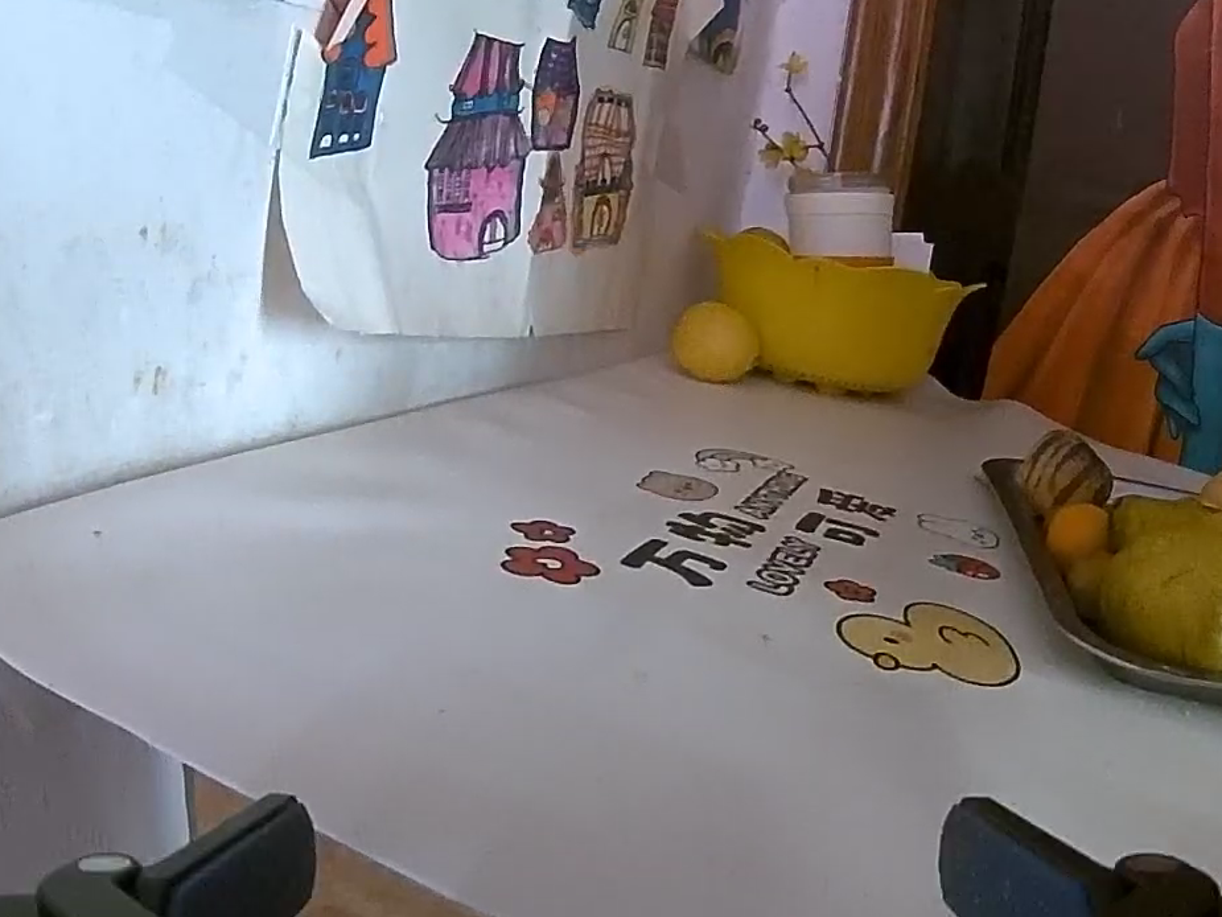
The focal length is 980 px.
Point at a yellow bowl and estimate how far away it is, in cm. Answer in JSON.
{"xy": [834, 328], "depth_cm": 67.0}
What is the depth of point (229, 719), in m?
0.199
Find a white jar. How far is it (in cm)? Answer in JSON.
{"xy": [842, 214], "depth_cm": 67.2}
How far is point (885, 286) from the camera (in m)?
0.645
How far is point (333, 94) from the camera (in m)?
0.340
